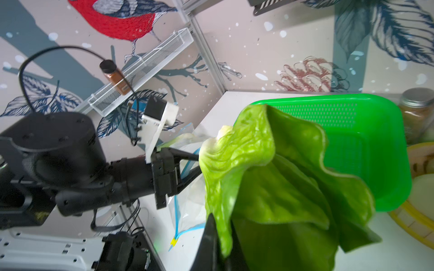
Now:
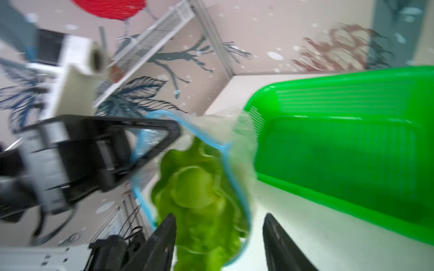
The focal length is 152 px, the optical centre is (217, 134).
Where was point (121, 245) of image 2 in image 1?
[129, 241]
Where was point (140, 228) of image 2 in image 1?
[141, 229]
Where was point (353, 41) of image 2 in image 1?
[321, 70]
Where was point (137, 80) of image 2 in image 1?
[140, 92]
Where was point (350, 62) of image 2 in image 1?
[319, 86]
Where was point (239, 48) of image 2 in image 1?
[230, 68]
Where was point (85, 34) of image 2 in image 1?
[99, 52]
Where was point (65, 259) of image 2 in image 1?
[82, 249]
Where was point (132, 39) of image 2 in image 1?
[139, 57]
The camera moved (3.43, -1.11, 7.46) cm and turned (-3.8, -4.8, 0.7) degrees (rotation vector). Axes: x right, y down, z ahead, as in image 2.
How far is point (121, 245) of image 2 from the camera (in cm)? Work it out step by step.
In image 1: (129, 241)
Lens distortion: small, but non-square pixels can throw off triangulation
Estimated depth ≈ 36.3 cm
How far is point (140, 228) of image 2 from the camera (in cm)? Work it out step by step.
In image 1: (141, 229)
Lens distortion: small, but non-square pixels can throw off triangulation
Estimated depth ≈ 50.6 cm
